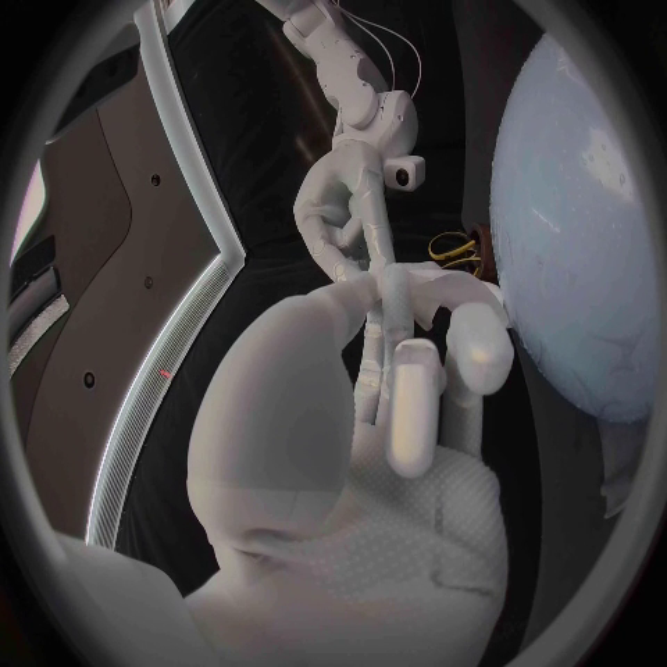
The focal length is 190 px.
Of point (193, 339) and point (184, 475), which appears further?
point (193, 339)

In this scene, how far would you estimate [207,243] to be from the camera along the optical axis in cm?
115.7

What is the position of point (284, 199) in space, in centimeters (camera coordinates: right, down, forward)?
(-34.8, -72.4, 112.6)

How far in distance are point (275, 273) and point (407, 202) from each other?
878 millimetres

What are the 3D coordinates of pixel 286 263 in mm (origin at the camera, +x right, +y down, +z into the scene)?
(-324, -373, 1194)

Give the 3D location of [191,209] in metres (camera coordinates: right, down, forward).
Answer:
(-1.013, -0.699, 0.986)

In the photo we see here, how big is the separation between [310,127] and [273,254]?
778 mm

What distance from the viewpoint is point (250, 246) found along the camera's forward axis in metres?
1.483

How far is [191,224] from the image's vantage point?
1.010 m

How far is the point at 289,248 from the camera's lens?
129.2 cm

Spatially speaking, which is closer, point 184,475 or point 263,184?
point 184,475

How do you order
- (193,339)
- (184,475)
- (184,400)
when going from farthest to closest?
(193,339) > (184,400) > (184,475)

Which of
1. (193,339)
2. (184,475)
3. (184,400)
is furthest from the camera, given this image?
(193,339)

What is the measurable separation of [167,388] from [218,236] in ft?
3.131

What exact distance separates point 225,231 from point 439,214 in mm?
1519

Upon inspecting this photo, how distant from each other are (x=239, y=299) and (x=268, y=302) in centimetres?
30.9

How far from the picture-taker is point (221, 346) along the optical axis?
940 mm

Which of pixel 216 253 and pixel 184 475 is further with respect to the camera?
pixel 216 253

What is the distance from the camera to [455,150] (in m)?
0.656

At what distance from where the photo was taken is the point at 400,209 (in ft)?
3.147

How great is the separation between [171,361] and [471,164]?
162.6 centimetres

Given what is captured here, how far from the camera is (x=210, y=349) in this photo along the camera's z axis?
0.968m

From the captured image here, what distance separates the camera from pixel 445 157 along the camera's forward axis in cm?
69.9
